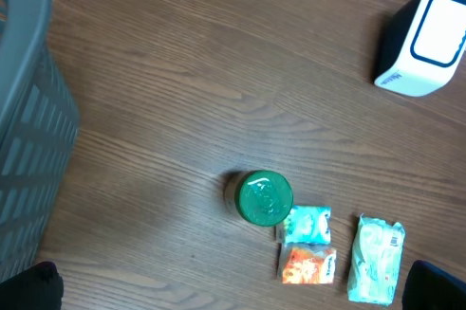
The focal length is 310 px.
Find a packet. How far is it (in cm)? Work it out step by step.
Position in the image: (380, 236)
Edges: (369, 303), (382, 220)
Apparent span = √((382 − 369)² + (303 − 220)²) = 84 px
Real span ≈ 11.8 cm
Distance from the camera = focal length × real span ÷ apparent span = 310 × 11.8 ÷ 84 = 43.5 cm
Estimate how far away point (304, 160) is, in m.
0.454
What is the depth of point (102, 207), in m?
0.408
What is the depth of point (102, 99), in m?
0.412
